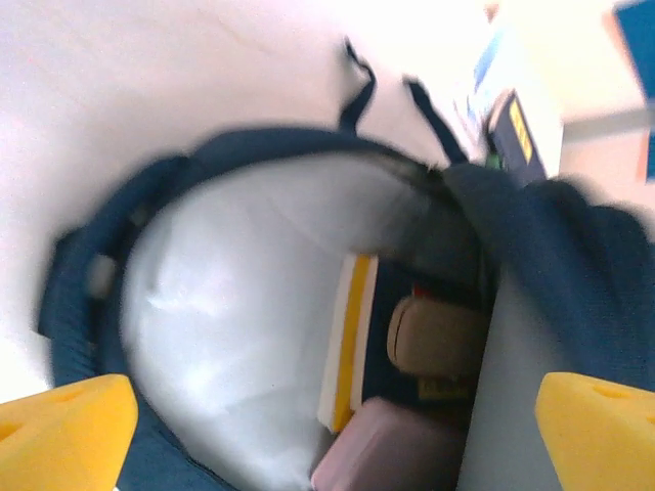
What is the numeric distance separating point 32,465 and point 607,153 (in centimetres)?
95.7

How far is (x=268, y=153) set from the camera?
252mm

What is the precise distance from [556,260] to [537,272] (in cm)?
1.0

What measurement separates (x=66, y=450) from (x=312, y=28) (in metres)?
0.369

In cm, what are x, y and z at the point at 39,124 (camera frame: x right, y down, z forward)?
(-16.2, -6.7, 22.3)

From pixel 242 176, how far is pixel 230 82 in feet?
0.340

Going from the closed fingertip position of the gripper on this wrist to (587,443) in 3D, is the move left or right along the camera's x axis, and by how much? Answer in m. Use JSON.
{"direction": "right", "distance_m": 0.048}

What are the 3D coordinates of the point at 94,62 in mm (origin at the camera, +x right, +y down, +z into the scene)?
(-142, -109, 241)

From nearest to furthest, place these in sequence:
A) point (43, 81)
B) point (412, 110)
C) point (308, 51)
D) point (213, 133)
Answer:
point (43, 81) < point (213, 133) < point (308, 51) < point (412, 110)

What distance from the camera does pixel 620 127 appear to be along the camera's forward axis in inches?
30.25

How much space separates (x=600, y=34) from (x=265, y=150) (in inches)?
25.20

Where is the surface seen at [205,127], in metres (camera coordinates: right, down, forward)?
(-0.089, -0.083, 0.289)

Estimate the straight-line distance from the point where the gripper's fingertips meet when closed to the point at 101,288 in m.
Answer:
0.164

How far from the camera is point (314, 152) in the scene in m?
0.266

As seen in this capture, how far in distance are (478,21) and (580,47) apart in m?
0.209

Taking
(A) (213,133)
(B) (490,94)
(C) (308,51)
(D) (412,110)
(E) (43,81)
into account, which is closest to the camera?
(E) (43,81)

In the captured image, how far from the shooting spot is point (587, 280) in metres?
0.191

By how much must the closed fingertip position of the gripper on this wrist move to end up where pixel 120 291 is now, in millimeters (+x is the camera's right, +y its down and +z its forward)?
(-109, -10, 113)

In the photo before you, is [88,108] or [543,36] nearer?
[88,108]

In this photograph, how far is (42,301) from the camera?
22.2 cm

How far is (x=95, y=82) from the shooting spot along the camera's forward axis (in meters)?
0.242

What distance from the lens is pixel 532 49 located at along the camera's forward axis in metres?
0.667

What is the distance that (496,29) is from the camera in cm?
60.4

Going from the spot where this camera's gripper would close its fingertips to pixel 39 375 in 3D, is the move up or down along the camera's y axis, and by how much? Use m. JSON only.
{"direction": "down", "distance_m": 0.039}

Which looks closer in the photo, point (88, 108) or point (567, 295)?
point (567, 295)

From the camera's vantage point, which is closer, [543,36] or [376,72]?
[376,72]

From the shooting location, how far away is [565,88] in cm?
73.8
